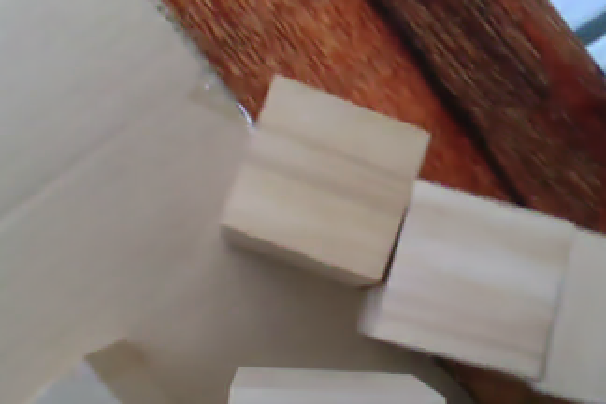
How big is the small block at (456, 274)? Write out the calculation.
Physical span ≈ 5.9 cm
Endpoints: (396, 259), (557, 301)
Span in the image = √((557 - 396)² + (301 - 259)²) = 166 px
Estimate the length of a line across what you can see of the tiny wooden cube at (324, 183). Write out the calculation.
Physical span ≈ 5.8 cm
Endpoints: (247, 156), (402, 211)
Span in the image = √((402 - 247)² + (211 - 156)²) = 164 px
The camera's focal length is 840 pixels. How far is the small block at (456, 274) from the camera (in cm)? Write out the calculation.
Depth = focal length · physical span / span in the image = 840 · 5.9 / 166 = 29.9 cm
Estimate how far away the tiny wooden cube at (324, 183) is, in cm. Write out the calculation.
Depth = focal length · physical span / span in the image = 840 · 5.8 / 164 = 29.7 cm
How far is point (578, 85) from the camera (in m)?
0.362
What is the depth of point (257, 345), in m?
0.351
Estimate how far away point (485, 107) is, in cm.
36.2
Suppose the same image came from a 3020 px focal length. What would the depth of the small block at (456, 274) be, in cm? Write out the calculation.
Depth = focal length · physical span / span in the image = 3020 · 5.9 / 166 = 107.3 cm
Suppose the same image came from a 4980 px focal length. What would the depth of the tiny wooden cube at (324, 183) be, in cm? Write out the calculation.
Depth = focal length · physical span / span in the image = 4980 · 5.8 / 164 = 176.1 cm
